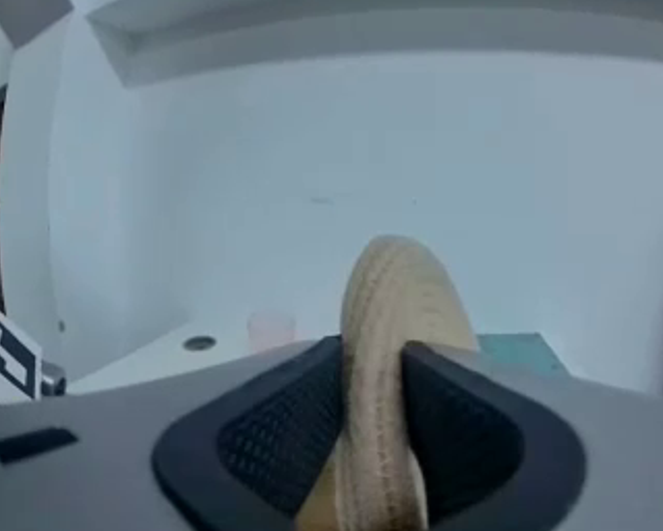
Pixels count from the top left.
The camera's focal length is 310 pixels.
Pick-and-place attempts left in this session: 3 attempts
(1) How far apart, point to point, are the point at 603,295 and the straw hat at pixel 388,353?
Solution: roughly 0.624 m
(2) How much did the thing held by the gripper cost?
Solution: Can't tell from the photo.
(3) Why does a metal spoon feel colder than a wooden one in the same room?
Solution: Metal conducts heat away from your hand faster than wood does.
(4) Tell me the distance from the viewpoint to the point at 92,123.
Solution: roughly 0.638 m
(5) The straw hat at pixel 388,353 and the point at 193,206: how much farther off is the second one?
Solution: roughly 0.579 m
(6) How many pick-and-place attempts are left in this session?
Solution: There are 3 attempts left in this session.
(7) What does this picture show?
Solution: A gripper's two dark, textured fingers are pinching a beige object with stitched-looking ridges, with a white surface and pale walls behind it.
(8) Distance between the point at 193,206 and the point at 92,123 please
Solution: roughly 0.354 m
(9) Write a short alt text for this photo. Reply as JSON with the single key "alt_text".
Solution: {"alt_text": "A gripper with two dark fingers holds a beige, ribbed object in front of a plain pale wall."}
